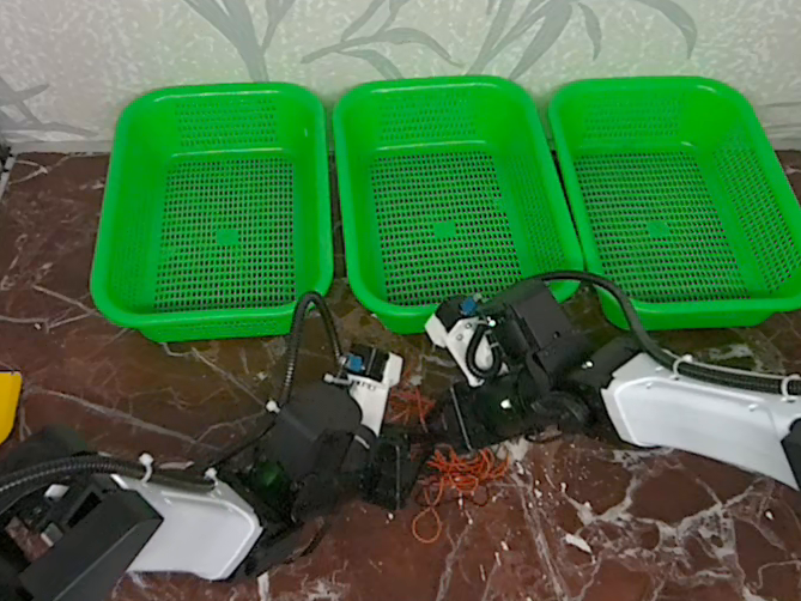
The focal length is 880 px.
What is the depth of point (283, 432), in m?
0.714
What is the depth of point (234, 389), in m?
0.997
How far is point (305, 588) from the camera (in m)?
0.858
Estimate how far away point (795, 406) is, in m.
0.536
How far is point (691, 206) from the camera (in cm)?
117.0
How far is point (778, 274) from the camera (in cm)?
105.3
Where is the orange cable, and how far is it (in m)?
(498, 495), 0.920 m
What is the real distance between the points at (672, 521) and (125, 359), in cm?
62.7
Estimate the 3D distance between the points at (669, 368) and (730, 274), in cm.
51.1
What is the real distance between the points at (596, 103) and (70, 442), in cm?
87.7
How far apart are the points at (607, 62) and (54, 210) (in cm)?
76.4
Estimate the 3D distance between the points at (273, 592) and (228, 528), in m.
0.261
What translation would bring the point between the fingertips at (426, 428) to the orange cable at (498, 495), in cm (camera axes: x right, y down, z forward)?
7.5, 7.1, 0.3
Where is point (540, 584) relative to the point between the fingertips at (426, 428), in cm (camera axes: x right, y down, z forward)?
10.8, 14.1, -5.5
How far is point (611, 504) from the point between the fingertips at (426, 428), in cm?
20.6
